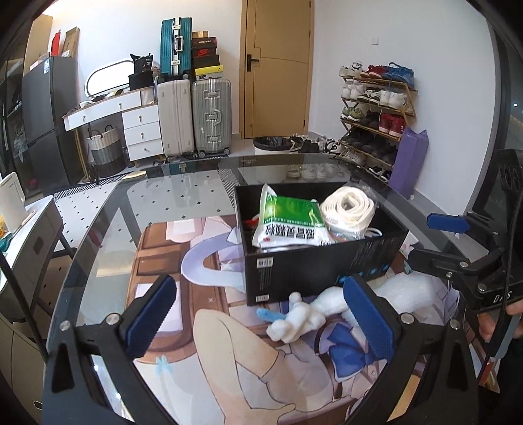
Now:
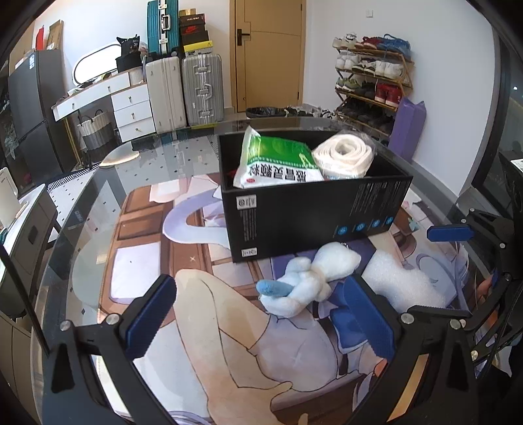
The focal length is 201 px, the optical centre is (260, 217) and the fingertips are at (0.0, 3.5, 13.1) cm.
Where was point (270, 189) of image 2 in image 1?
[285, 252]
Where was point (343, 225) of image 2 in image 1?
[343, 275]
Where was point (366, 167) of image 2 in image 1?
[368, 222]
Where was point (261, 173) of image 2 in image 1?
[275, 233]
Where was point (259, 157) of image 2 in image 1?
[274, 218]
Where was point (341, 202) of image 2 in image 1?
[343, 258]
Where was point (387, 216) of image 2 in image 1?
[383, 264]
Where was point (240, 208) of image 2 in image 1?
[259, 267]
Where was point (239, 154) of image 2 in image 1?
[255, 210]
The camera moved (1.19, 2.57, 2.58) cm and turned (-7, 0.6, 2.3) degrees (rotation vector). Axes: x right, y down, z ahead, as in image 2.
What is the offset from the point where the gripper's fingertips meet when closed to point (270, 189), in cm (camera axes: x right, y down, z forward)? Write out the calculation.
Same point in image 1: (285, 252)
Lens distortion: small
Without the rotation = (285, 252) rotated by (7, -0.6, -2.3) degrees = (283, 226)
Parallax in y = 226 − 189 = 37 px
Pixels from centre = 226 − 217 = 9 px
Depth = (focal length × move down − pixels from centre × move ahead) ÷ parallax = (201 × 2.57 − 9 × 2.58) ÷ 37 = (516.57 − 23.22) ÷ 37 = 493.35 ÷ 37 = 13.3 cm
Right of the camera = (x − centre x) × depth ÷ focal length = (270 − 260) × 13.3 ÷ 201 = 0.7 cm
Down from the camera = (y − centre y) × depth ÷ focal length = (189 − 217) × 13.3 ÷ 201 = -1.9 cm
Offset = (right, down, depth) − fingertips = (0.7, -1.9, 13.3) − (0.0, 3.5, 13.1) = (0.7, -5.4, 0.2) cm
Between the fingers? no
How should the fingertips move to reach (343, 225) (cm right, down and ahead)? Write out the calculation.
Same point in image 1: (343, 275)
Lens distortion: too large to triangulate
Estimated depth ≈ 17.0 cm
Right of the camera ≈ 7.4 cm
Down from the camera ≈ 0.7 cm
Offset = (right, down, depth) − fingertips = (7.4, 0.7, 17.0) − (0.0, 3.5, 13.1) = (7.4, -2.8, 3.9) cm
Between the fingers? no
